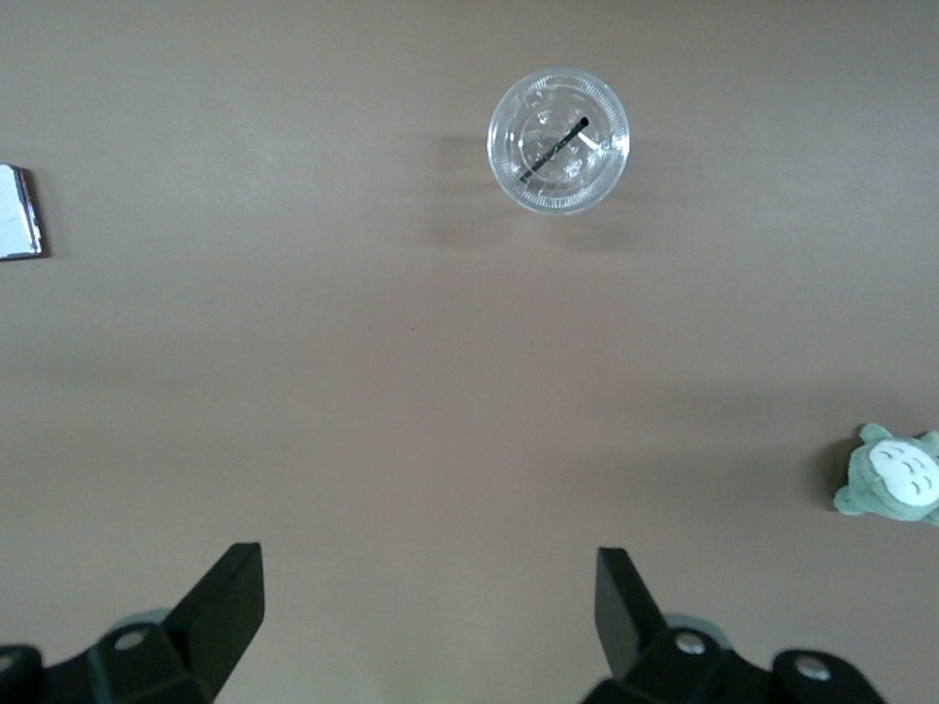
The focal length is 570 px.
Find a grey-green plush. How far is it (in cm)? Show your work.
Location: (891, 477)
Edge pixels: (885, 516), (895, 436)
Size in pixels = √((895 − 885)² + (516 − 436)²) = 81 px
Physical size ≈ 7.7 cm
Depth = focal length × physical size / size in pixels = 570 × 7.7 / 81 = 54.2 cm
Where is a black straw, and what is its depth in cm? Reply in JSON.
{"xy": [561, 144], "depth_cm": 39.4}
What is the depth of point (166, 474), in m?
0.613
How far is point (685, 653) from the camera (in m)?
0.101
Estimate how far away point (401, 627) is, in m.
0.637
